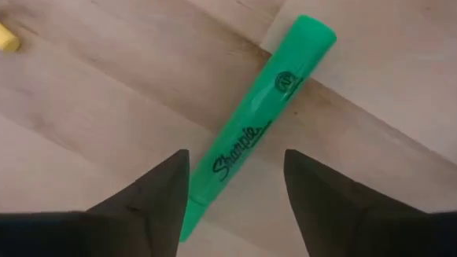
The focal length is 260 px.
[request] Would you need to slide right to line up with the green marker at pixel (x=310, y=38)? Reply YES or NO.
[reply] YES
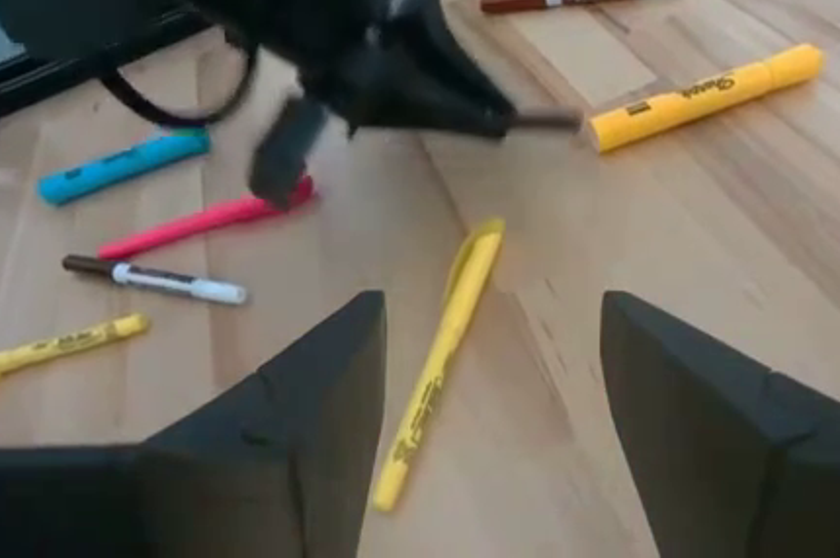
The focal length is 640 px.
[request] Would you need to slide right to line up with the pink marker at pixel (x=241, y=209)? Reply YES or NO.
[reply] NO
